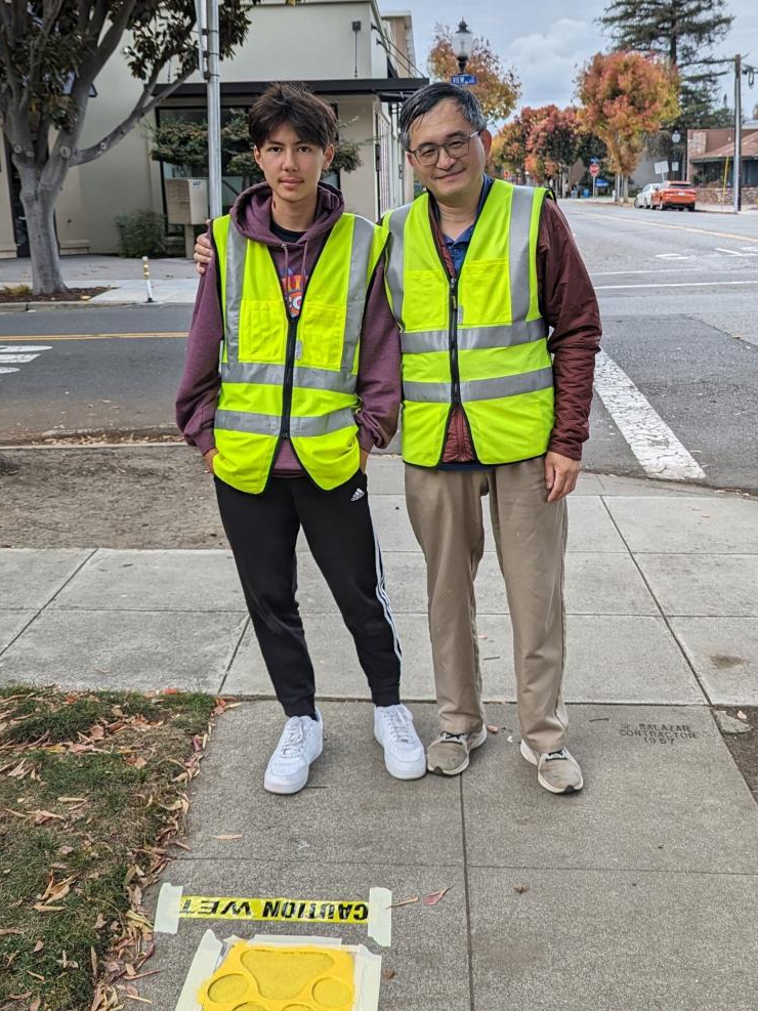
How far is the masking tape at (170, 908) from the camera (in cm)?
287.7
